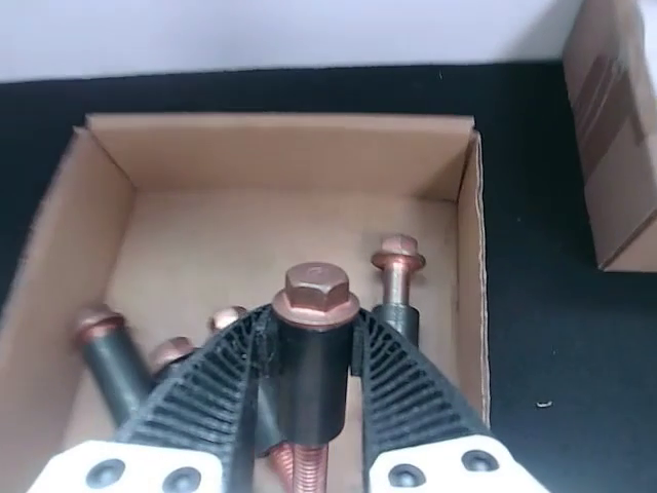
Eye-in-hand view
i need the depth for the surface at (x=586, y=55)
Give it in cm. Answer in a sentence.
From the lens, the surface at (x=586, y=55) is about 22.3 cm away.
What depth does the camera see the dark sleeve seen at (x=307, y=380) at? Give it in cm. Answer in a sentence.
Relative to the camera, the dark sleeve seen at (x=307, y=380) sits at a depth of 11.9 cm.
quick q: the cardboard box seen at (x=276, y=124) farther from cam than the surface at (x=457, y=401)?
yep
